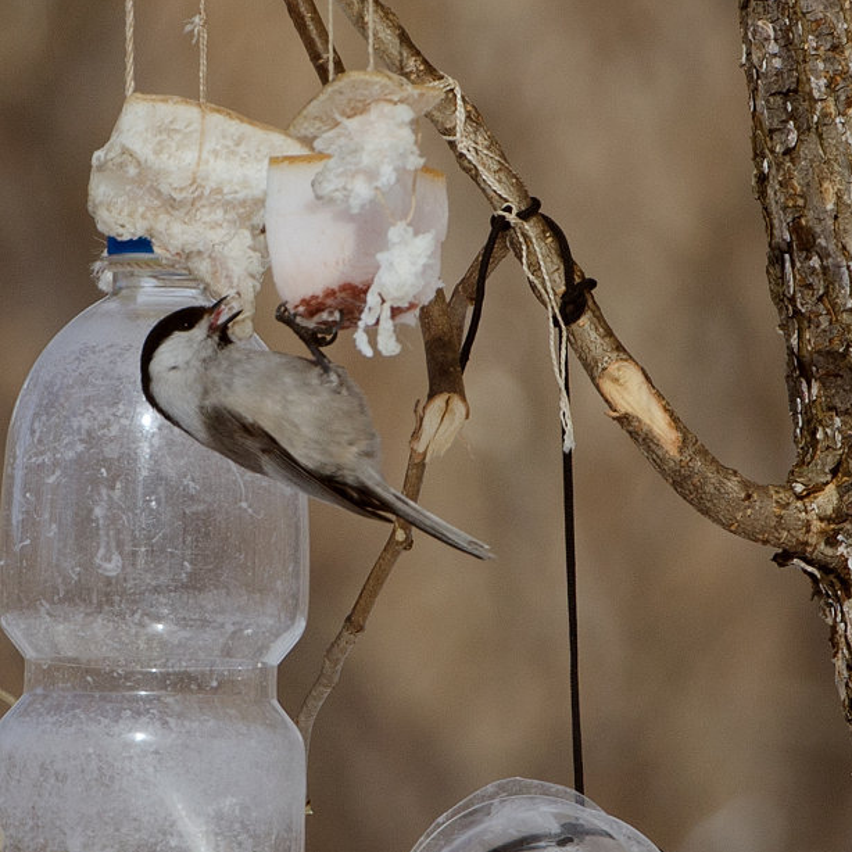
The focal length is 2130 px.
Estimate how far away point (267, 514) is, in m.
0.833
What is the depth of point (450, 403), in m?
0.689
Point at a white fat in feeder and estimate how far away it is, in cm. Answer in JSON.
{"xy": [357, 211], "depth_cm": 58.0}
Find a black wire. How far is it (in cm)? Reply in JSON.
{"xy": [568, 318], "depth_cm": 68.1}
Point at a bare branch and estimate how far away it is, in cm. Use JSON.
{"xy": [358, 608], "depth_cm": 75.6}
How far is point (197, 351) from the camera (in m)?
0.598
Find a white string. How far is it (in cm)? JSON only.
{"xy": [552, 336], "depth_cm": 68.1}
